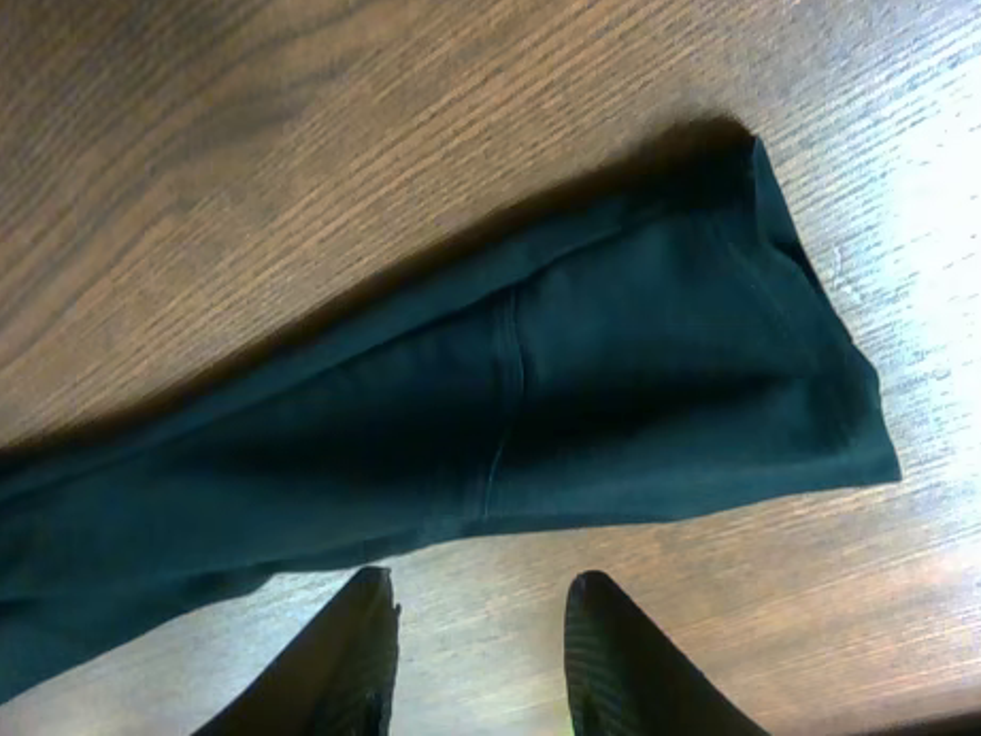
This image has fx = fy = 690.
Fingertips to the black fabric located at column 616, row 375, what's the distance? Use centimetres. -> about 11.3 centimetres
